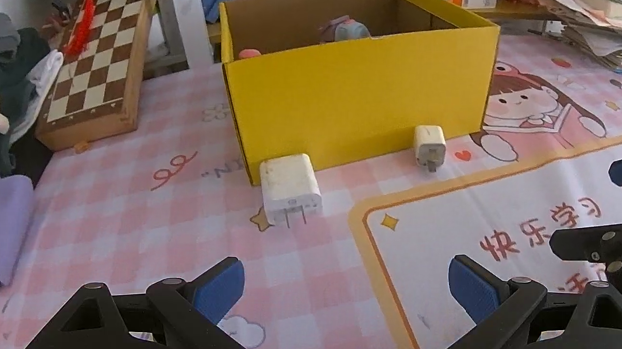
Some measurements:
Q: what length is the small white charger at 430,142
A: ~4.3 cm
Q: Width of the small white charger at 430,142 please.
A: ~2.9 cm
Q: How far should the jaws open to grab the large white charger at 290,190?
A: ~4.3 cm
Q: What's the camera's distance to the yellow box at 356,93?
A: ~28.1 cm
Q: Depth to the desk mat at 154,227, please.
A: ~27.3 cm
